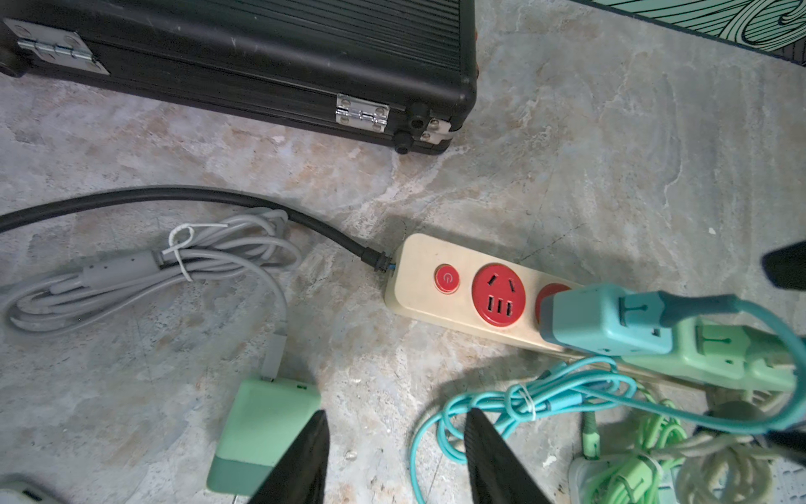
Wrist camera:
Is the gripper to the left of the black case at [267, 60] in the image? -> No.
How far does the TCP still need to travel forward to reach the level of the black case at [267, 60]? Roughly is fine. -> Around 12 cm.
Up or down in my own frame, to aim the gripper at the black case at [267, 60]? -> Up.
